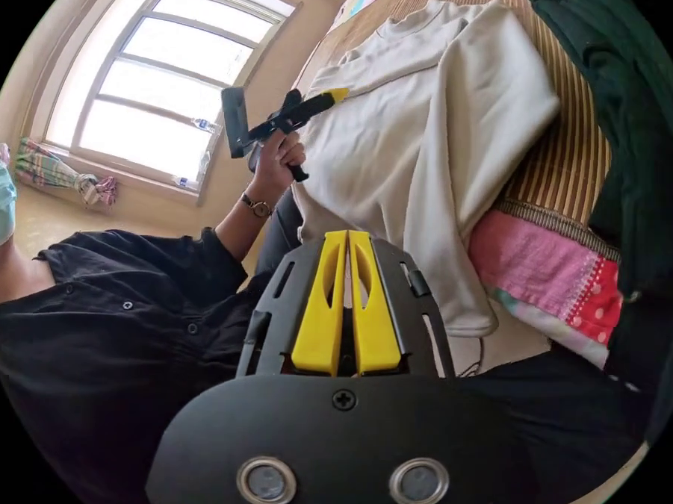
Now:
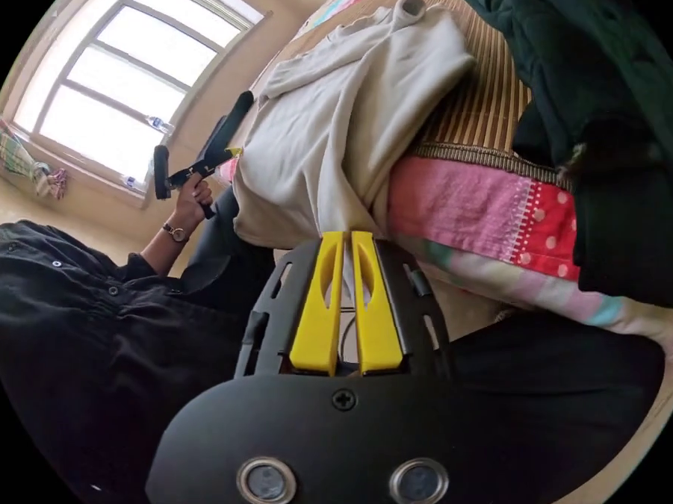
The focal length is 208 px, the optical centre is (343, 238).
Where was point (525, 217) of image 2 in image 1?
[585, 289]
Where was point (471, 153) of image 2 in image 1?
[551, 219]
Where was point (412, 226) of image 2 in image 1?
[488, 276]
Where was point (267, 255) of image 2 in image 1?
hidden
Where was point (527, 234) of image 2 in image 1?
[583, 302]
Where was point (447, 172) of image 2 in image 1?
[527, 234]
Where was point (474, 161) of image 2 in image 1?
[553, 228]
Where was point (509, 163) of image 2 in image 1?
[583, 235]
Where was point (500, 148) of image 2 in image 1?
[577, 219]
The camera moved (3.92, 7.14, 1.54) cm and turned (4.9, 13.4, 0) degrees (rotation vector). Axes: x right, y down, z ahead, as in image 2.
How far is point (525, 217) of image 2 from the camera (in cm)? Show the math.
In image 1: (585, 289)
Lens distortion: too large to triangulate
Depth by eye ~ 12.7 cm
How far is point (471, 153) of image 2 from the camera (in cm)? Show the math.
In image 1: (551, 219)
Lens distortion: too large to triangulate
Depth by eye ~ 15.5 cm
